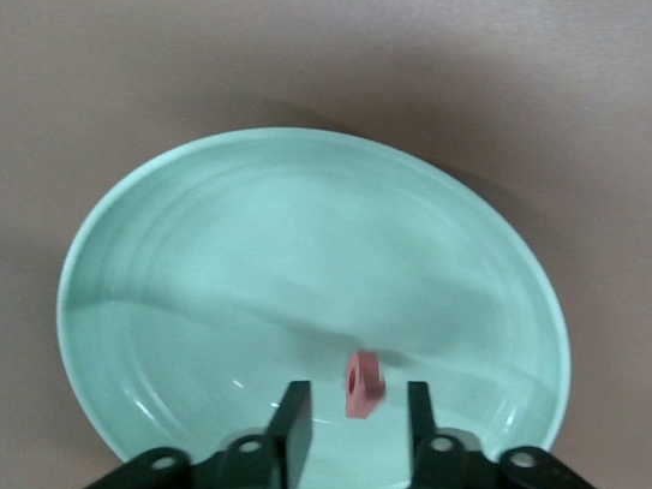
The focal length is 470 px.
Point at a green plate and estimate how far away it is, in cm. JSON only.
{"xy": [179, 251], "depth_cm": 18.2}
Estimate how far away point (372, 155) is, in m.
0.15
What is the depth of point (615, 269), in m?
0.18
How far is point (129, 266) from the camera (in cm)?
17.7
